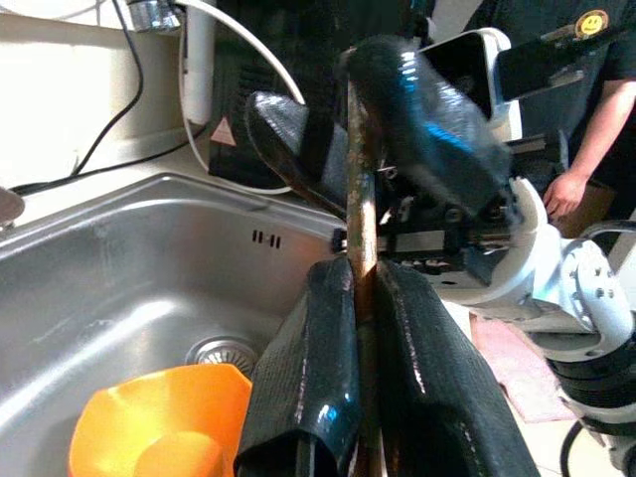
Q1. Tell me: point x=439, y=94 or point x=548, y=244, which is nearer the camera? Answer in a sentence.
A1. That's point x=439, y=94.

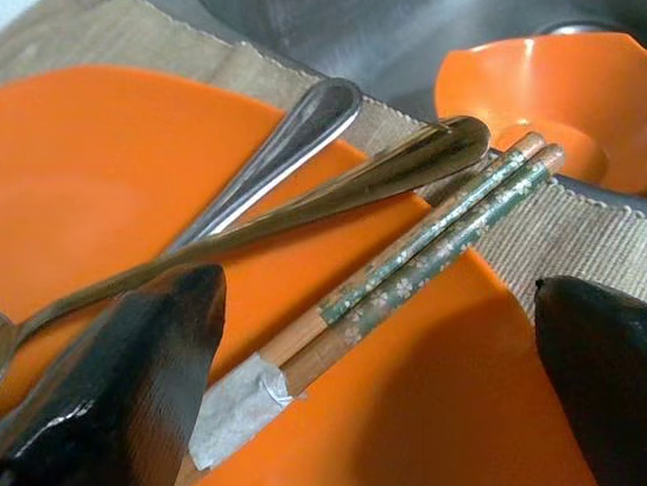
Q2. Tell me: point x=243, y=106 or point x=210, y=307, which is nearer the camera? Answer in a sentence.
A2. That's point x=210, y=307.

